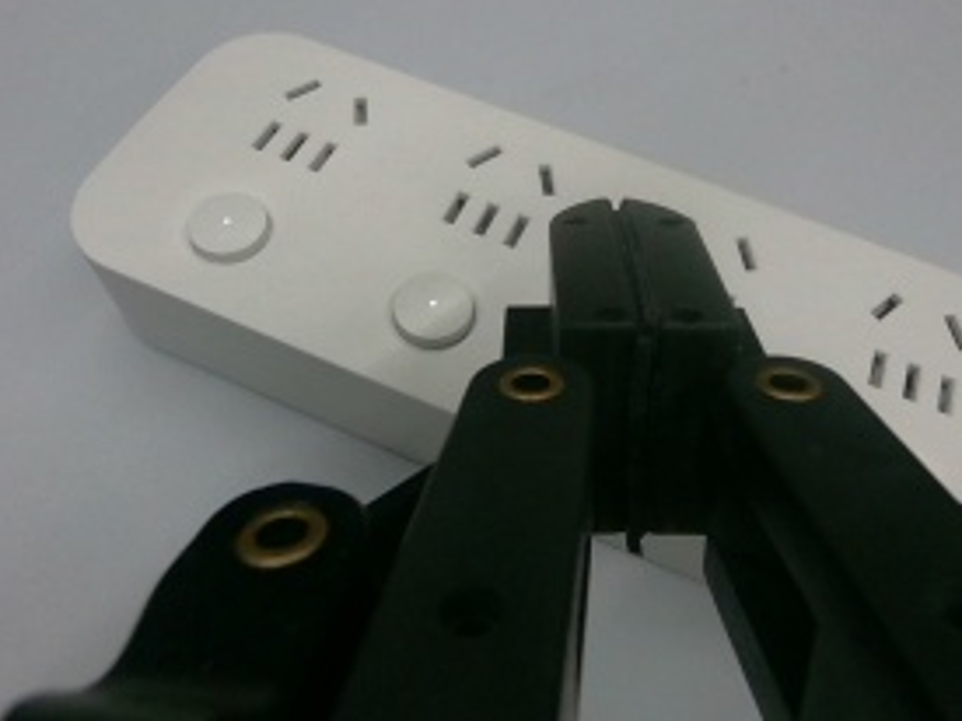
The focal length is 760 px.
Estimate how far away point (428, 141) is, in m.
0.157
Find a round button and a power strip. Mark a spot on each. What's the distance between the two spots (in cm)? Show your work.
Round button: at (432, 306), depth ≈ 13.6 cm
Power strip: at (313, 211), depth ≈ 14.6 cm
Difference in the image plane ≈ 3.1 cm
Depth difference = 14.6 - 13.6 = 1.0 cm
Distance = √(difference in the image plane² + depth difference²) = √(3.1² + 1.0²) = 3.3 cm
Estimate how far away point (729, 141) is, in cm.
20.5
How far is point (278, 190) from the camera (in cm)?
14.8
